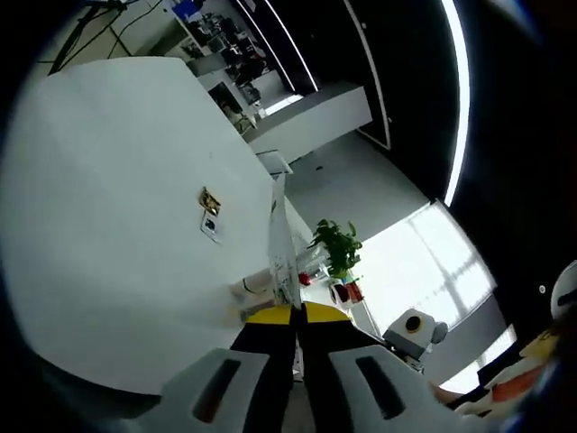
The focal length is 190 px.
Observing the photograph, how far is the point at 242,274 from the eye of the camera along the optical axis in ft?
1.29

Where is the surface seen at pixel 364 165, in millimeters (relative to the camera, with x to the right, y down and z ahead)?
(1363, -954, 3361)

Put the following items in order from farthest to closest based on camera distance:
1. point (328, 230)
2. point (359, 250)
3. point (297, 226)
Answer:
point (359, 250) > point (297, 226) > point (328, 230)

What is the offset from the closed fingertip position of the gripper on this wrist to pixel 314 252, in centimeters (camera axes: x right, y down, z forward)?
(3.6, 0.7, 17.4)

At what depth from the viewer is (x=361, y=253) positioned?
2.63 meters

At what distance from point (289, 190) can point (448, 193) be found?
2.79 meters

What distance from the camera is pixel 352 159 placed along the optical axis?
139.83 inches

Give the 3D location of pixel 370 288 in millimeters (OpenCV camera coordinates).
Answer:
(1069, 991, 2327)

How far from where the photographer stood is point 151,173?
0.26 metres

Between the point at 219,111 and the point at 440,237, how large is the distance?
3.02 m

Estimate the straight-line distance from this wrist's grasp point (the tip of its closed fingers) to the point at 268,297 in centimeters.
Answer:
26.0

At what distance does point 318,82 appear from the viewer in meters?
4.27

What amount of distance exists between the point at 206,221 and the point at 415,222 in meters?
2.95

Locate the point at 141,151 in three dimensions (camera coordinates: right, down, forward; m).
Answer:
(-0.272, -0.116, 0.247)

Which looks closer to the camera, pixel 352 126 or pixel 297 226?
pixel 297 226

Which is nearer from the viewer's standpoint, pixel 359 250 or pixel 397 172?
pixel 359 250

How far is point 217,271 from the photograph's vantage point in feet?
1.05

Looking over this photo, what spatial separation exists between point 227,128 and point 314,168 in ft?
9.94

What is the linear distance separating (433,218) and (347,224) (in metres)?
1.42

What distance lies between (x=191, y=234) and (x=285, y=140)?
9.501 ft

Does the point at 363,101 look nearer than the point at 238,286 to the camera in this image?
No

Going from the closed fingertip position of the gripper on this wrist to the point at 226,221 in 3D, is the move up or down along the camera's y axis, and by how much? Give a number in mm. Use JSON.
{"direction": "up", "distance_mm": 37}

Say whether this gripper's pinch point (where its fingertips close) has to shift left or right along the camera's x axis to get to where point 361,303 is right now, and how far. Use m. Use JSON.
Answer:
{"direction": "right", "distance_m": 0.912}

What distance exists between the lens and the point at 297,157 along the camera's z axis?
10.605 feet

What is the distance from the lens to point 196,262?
28.0 centimetres

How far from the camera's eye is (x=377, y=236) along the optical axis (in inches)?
103.01

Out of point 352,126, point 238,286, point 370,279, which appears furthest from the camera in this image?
point 352,126
